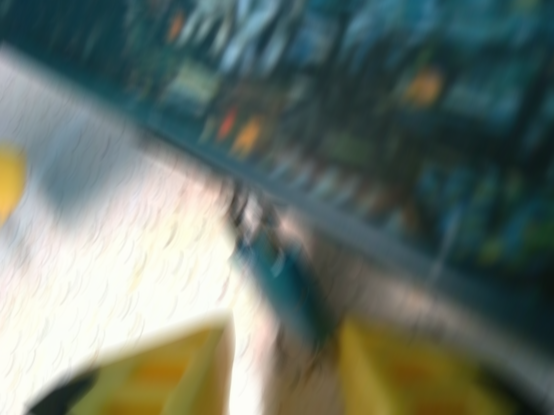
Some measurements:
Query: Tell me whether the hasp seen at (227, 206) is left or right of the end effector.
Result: left
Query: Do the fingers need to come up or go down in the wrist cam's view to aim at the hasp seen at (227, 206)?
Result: up
